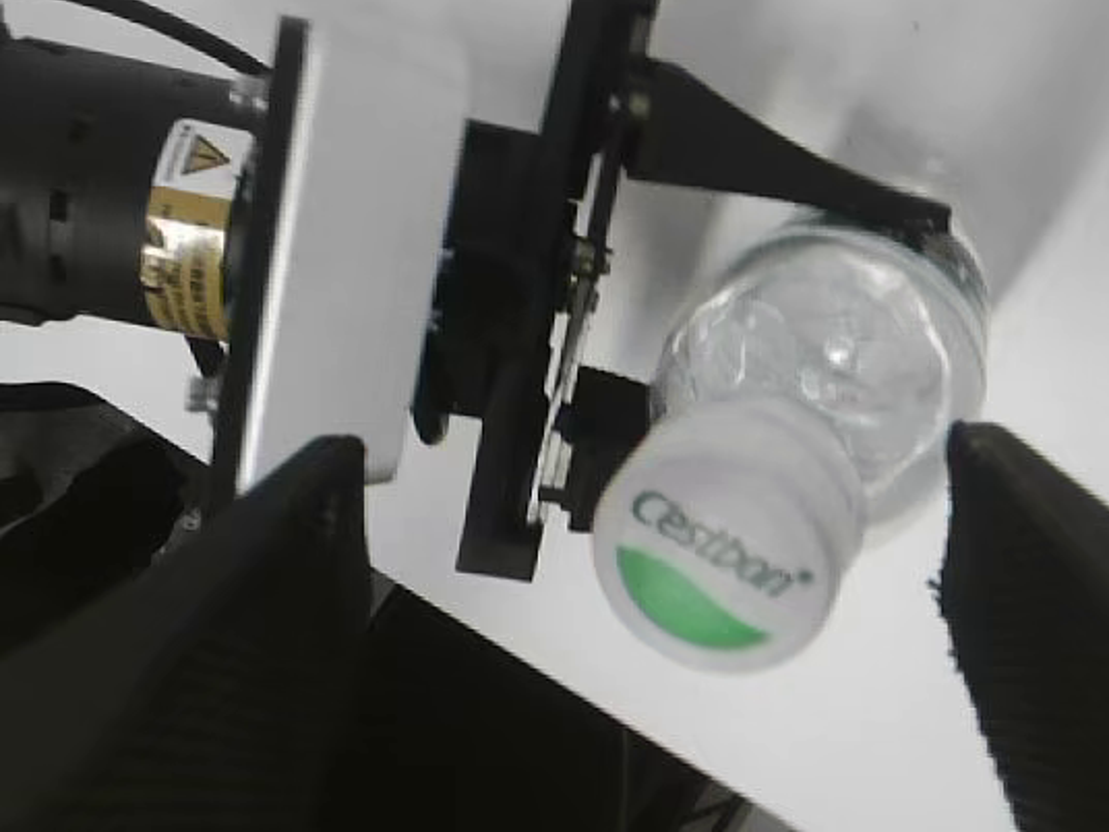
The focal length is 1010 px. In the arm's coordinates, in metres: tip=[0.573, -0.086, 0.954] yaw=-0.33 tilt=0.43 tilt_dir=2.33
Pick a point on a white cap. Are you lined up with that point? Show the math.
White cap: at (729, 526)
Where the gripper would land: (665, 500)
Error right in the image ≈ 0.008 m
Error up in the image ≈ -0.002 m
Image right, in the arm's axes = (cos(yaw), sin(yaw)) = (cos(-0.33), sin(-0.33)) = (0.946, -0.324)
Image up, in the arm's axes = (-sin(yaw), cos(yaw)) = (0.324, 0.946)
Move = error right × image right + error up × image up = 0.008 × (0.946, -0.324) + (-0.002) × (0.324, 0.946) = (0.007, -0.004) m
New position = tip + move = (0.573, -0.086) + (0.007, -0.004) = (0.580, -0.090) m
Length of the move = √(0.007² + (-0.004)²) = 0.008 m
Lined up (within 0.02 m)? 0.008 < 0.02, so yes
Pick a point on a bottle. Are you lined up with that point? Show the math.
Bottle: at (816, 381)
Where the gripper would land: (665, 500)
Error right in the image ≈ 0.005 m
Error up in the image ≈ -0.002 m
Image right, in the arm's axes = (cos(yaw), sin(yaw)) = (cos(-0.33), sin(-0.33)) = (0.946, -0.324)
Image up, in the arm's axes = (-sin(yaw), cos(yaw)) = (0.324, 0.946)
Move = error right × image right + error up × image up = 0.005 × (0.946, -0.324) + (-0.002) × (0.324, 0.946) = (0.004, -0.004) m
New position = tip + move = (0.573, -0.086) + (0.004, -0.004) = (0.577, -0.090) m
Length of the move = √(0.004² + (-0.004)²) = 0.006 m
Lined up (within 0.02 m)? 0.006 < 0.02, so yes
